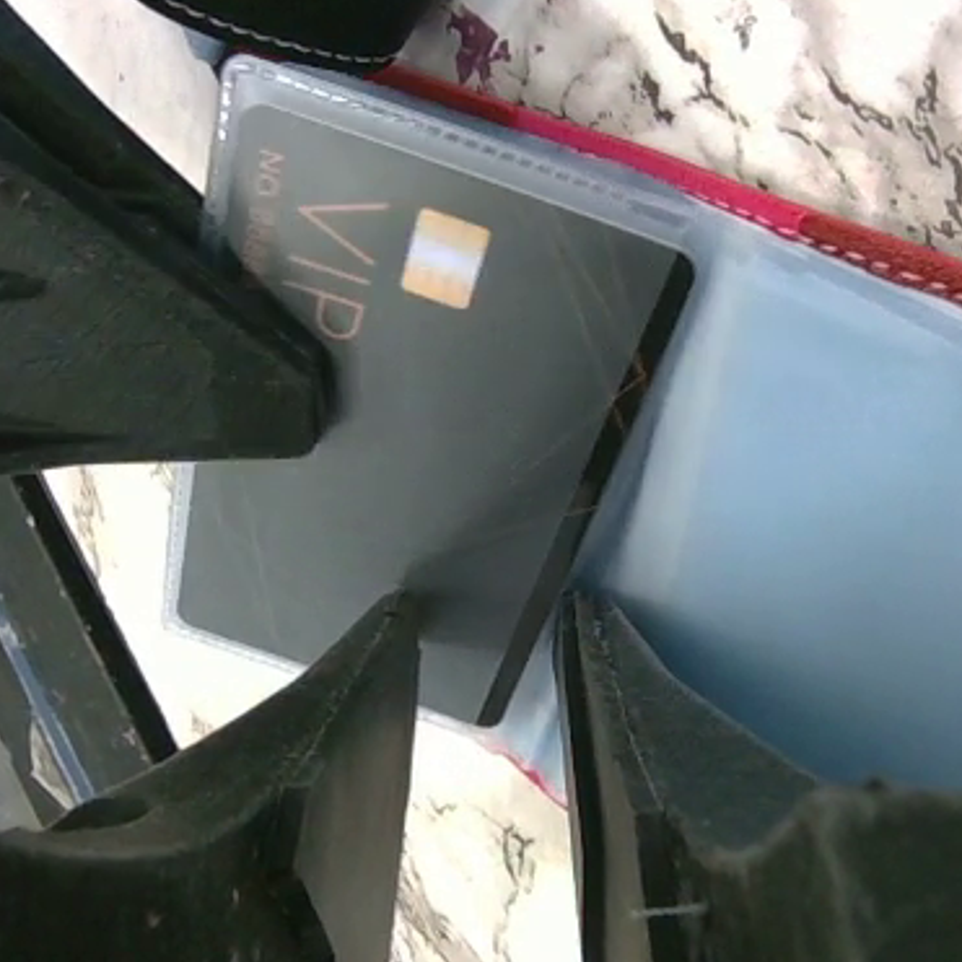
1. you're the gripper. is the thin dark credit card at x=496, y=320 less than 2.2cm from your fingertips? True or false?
False.
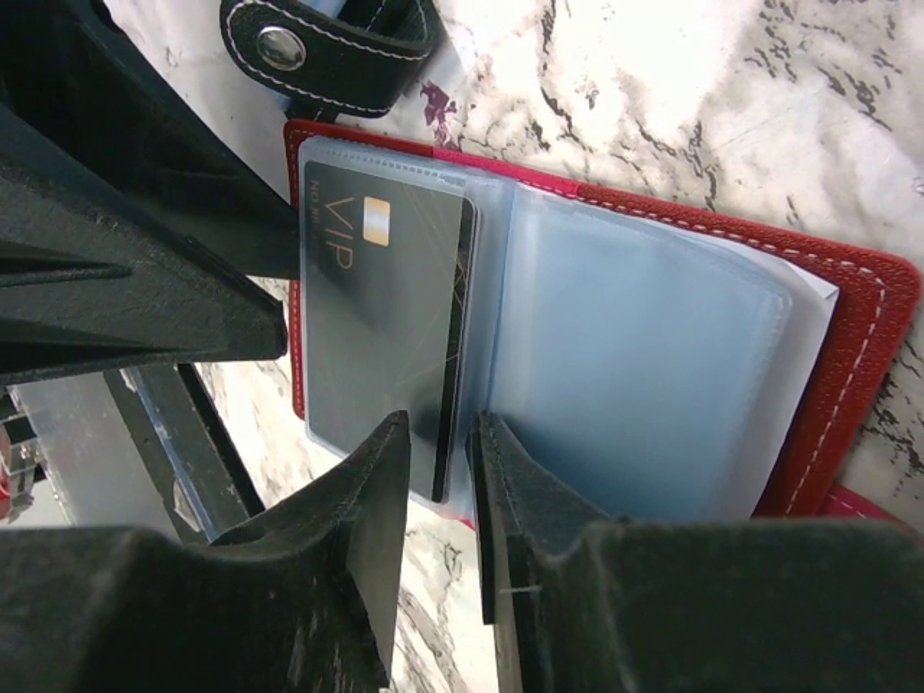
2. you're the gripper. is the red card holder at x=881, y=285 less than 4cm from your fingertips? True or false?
False.
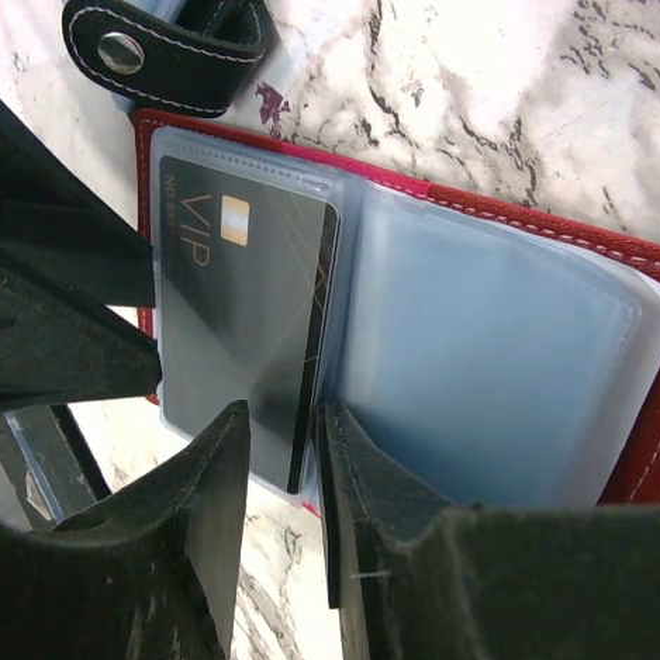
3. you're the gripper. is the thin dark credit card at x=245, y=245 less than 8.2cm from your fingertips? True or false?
True.
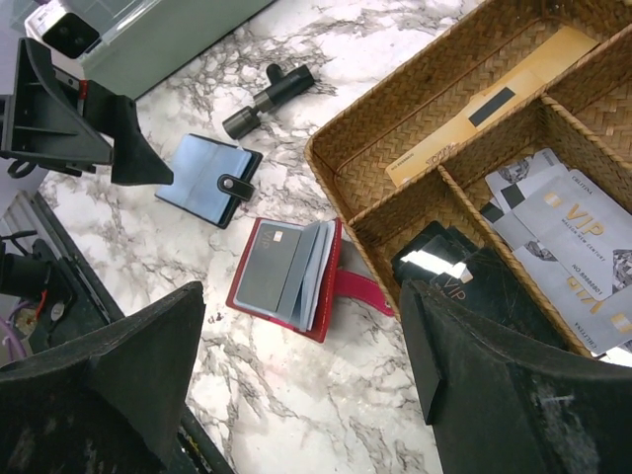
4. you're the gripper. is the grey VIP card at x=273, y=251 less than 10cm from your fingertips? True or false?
False.
